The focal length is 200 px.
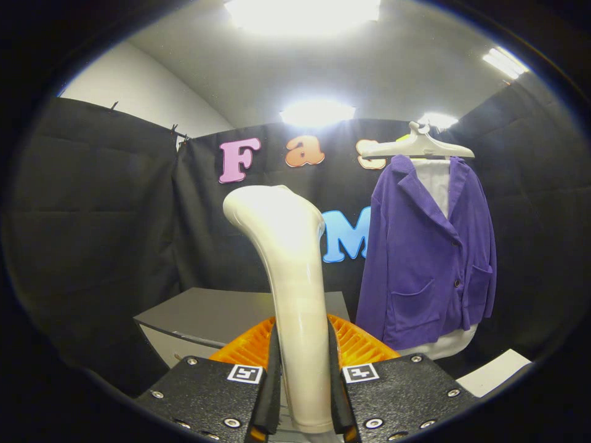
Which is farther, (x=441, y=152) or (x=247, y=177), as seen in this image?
(x=247, y=177)

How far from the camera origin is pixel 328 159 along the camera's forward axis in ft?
3.492

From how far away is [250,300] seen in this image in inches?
20.03

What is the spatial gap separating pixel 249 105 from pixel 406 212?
2705mm

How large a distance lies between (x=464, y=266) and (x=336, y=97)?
2777mm

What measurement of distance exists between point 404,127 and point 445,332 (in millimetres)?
1401

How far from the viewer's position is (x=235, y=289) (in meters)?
0.965

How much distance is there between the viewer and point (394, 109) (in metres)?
2.380

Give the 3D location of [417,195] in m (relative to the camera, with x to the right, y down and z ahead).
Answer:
(0.291, -0.075, 0.416)

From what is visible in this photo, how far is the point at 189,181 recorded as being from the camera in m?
1.005

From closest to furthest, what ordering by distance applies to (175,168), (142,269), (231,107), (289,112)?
(142,269)
(175,168)
(231,107)
(289,112)

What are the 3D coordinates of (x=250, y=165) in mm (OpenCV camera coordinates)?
(-253, -366, 1082)

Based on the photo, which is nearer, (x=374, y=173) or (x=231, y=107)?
(x=374, y=173)

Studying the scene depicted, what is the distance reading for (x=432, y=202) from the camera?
409mm

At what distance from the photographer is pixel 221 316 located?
412 mm

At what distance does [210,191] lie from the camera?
1.025 metres

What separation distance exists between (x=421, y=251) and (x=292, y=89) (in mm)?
2553
